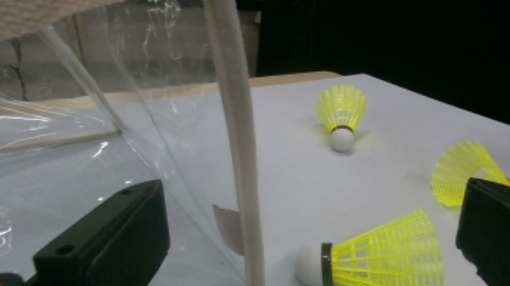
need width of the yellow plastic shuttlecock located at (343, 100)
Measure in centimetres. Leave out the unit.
5.2

